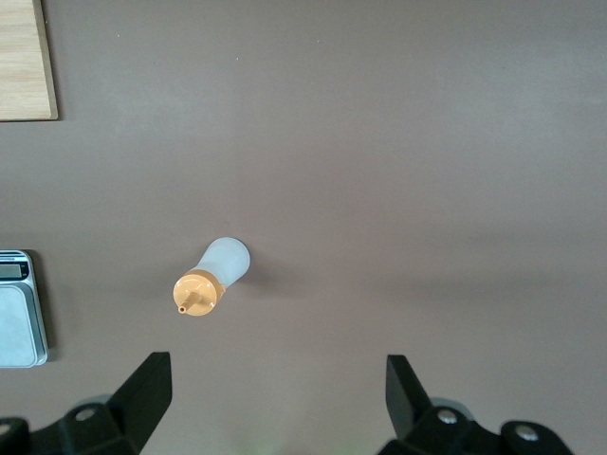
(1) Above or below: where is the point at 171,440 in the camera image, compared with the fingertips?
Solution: below
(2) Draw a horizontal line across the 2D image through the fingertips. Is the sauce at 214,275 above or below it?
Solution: above
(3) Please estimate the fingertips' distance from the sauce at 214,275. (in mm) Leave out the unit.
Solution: 301
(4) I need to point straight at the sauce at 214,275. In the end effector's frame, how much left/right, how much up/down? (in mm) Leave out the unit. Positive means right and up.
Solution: -97, -29
